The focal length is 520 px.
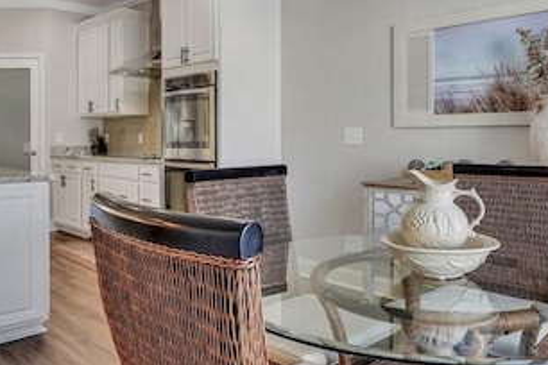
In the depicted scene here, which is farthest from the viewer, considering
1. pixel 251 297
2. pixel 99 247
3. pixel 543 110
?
pixel 543 110

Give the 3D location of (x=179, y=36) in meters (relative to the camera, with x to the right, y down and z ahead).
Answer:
(-0.73, -1.16, 4.05)

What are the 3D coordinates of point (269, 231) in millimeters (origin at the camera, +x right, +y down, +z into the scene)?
(-11, 197, 2149)

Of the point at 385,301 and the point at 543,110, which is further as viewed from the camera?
the point at 543,110

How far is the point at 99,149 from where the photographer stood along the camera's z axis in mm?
6097

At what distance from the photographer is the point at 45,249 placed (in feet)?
9.65

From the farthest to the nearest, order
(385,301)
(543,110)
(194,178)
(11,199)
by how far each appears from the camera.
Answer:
1. (11,199)
2. (543,110)
3. (194,178)
4. (385,301)

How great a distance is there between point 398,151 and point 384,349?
2.35 metres

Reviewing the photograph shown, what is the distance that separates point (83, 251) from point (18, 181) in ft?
7.80

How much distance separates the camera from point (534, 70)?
8.45 feet

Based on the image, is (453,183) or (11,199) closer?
(453,183)

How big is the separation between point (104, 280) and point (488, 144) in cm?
247

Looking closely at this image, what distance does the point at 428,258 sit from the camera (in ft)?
4.58

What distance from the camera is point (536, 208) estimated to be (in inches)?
72.5

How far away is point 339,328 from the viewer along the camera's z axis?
4.06ft

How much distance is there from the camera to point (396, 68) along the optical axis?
323cm

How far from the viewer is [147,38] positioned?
5.44 m

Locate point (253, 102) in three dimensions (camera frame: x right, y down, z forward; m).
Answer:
(-0.14, -0.62, 3.92)

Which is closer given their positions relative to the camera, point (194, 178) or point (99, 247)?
point (99, 247)

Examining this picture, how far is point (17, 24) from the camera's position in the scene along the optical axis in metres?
5.79

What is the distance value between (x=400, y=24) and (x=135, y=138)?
141 inches

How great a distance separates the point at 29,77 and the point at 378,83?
4.20 m

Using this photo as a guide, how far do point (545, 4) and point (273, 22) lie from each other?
2.05 metres
